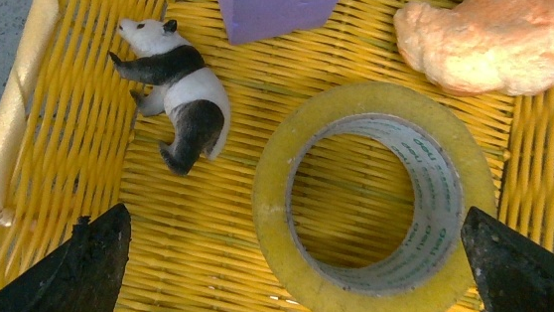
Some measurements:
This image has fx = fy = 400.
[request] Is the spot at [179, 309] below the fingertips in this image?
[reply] Yep
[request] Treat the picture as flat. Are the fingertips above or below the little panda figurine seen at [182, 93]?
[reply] Below
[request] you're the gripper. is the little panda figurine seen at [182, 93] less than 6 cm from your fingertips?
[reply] Nope
